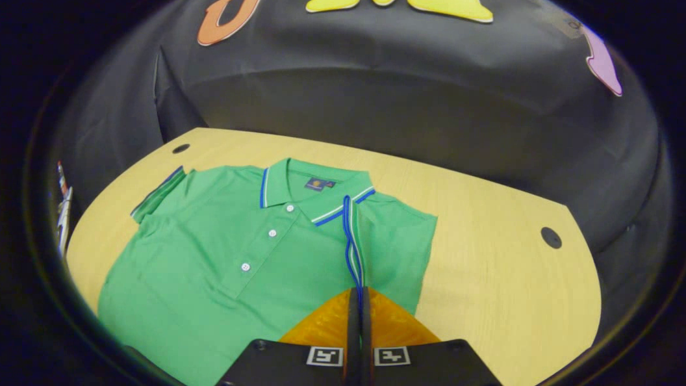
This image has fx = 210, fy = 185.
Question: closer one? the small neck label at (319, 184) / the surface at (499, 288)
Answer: surface at (499, 288)

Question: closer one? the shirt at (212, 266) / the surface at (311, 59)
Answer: shirt at (212, 266)

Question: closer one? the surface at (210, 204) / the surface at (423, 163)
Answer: surface at (210, 204)

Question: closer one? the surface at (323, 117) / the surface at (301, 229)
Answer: surface at (301, 229)

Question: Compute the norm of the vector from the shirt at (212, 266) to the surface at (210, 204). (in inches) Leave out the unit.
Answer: 4.6

